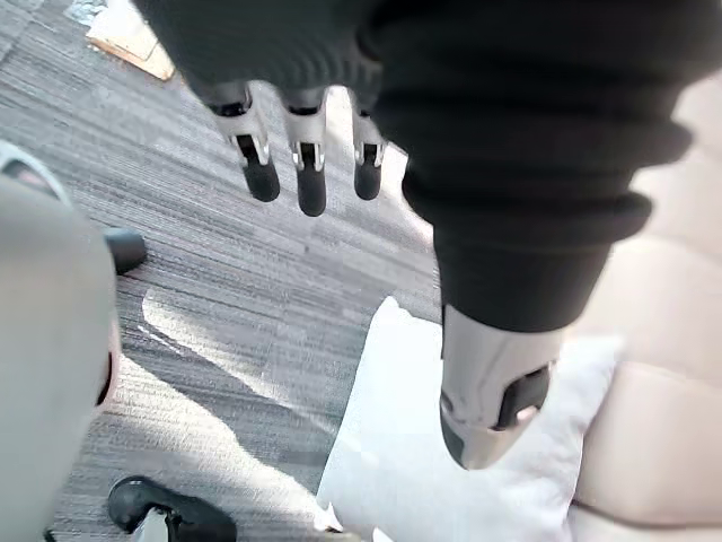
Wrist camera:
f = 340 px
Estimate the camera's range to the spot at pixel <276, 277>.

61.2 cm.

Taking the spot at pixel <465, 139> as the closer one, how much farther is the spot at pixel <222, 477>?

48.9 cm.

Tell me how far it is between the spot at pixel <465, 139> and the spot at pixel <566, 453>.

49.6 cm.

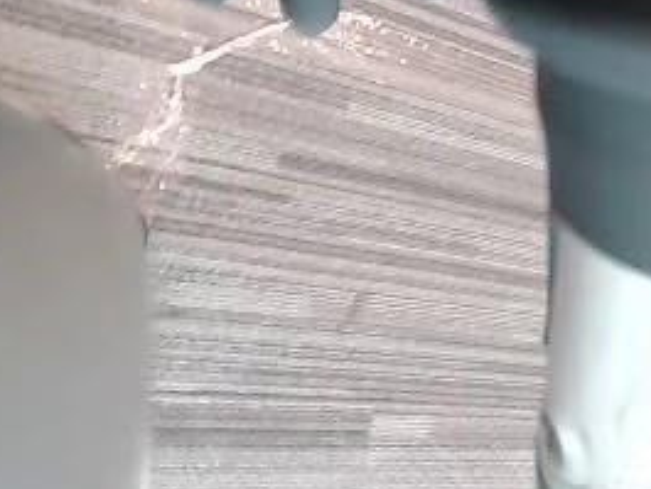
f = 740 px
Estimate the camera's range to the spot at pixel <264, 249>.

57.8 cm.

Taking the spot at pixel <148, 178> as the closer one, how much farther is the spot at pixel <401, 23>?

8.1 cm.

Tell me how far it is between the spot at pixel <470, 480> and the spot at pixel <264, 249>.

27.2 cm.

